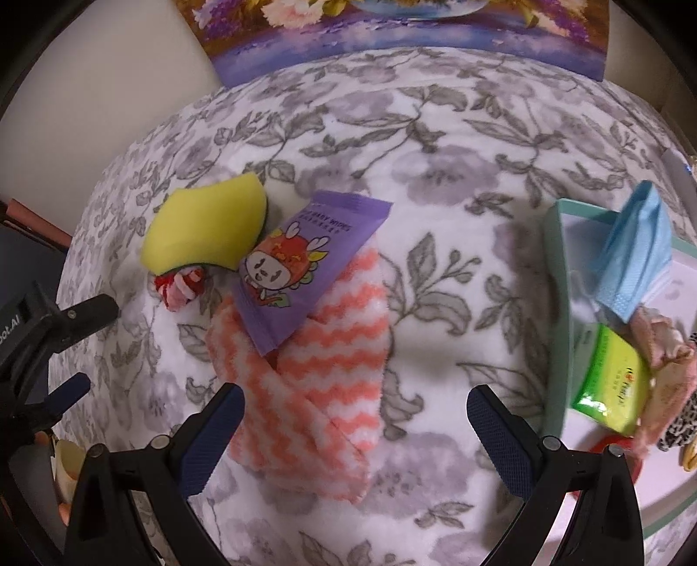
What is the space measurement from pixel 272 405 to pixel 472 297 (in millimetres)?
121

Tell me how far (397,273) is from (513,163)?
0.126 m

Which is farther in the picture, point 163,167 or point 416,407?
point 163,167

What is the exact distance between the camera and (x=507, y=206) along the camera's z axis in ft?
0.477

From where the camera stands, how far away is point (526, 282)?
133mm

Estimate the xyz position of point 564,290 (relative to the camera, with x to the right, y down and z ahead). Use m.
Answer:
(0.106, -0.008, 0.103)

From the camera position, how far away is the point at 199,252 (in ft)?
0.508

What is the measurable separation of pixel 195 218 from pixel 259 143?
0.331 feet

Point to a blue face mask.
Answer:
(636, 257)

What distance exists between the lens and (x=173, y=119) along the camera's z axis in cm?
31.4

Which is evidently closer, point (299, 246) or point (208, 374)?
point (299, 246)

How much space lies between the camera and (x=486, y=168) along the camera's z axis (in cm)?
15.4

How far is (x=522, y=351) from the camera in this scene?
126 millimetres

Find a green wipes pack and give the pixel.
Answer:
(614, 388)

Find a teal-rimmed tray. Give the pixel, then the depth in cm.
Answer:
(556, 305), 11.6 cm

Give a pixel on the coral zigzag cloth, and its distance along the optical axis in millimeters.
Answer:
(323, 370), 132 millimeters

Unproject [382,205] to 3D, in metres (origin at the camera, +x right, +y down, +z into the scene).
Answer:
(0.016, -0.055, 0.138)

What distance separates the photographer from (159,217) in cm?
14.8

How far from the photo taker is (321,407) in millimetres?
128

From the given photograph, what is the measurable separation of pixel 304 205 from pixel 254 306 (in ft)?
0.289

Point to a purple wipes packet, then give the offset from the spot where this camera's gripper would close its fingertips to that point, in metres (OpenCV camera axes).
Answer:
(301,261), offset (-0.027, -0.059, 0.004)
